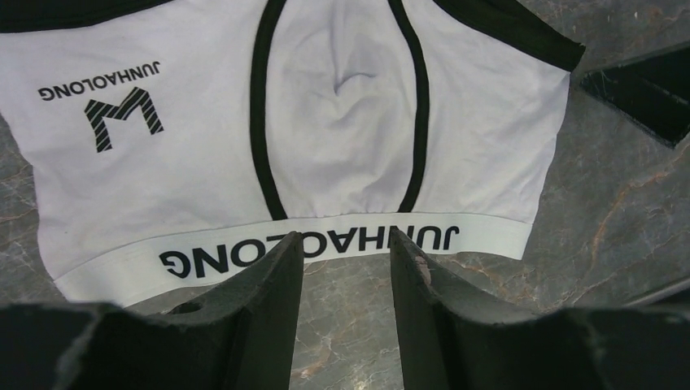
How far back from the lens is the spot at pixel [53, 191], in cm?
Roughly 18.6 centimeters.
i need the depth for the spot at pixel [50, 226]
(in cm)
Approximately 18.7 centimeters.
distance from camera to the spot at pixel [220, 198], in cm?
Close to 21.3 centimeters.
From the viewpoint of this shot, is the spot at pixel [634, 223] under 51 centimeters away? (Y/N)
Y
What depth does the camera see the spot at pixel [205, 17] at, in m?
It's 0.199 meters away.
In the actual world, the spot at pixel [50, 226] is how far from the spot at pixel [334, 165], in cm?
Best guess: 16.1 centimeters.
